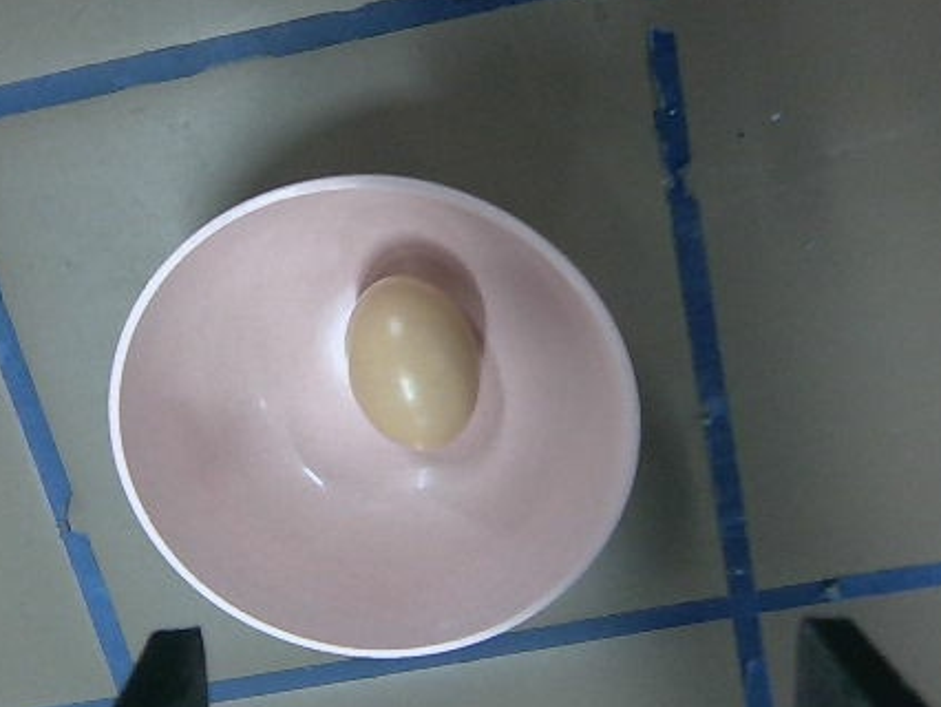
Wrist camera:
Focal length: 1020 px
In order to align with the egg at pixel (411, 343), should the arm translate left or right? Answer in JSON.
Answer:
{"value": "left"}
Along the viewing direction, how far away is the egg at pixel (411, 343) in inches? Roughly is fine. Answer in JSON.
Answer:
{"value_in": 12}
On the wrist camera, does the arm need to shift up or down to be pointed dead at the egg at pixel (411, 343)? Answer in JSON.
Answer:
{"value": "up"}
